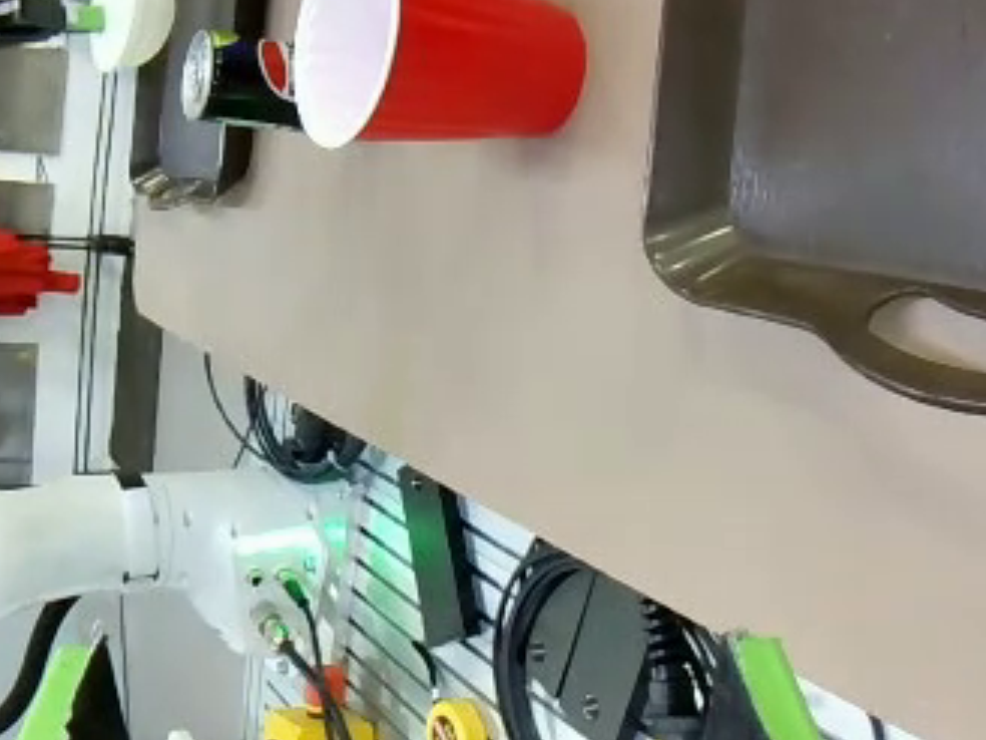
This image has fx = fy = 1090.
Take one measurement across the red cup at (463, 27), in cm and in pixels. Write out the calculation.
Physical span: about 12.7 cm
Edge pixels: (297, 37), (576, 21)
Apparent span = sqrt((576 - 297)^2 + (37 - 21)^2) = 279 px
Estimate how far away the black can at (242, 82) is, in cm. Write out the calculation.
Physical span: about 5.0 cm
Edge pixels: (237, 125), (249, 39)
Apparent span = sqrt((249 - 237)^2 + (125 - 39)^2) = 87 px
Distance from the camera = focal length * physical span / apparent span = 1090 * 5.0 / 87 = 62.6 cm
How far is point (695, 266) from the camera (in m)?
0.382
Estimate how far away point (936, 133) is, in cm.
30.8
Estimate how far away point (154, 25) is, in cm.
89.4
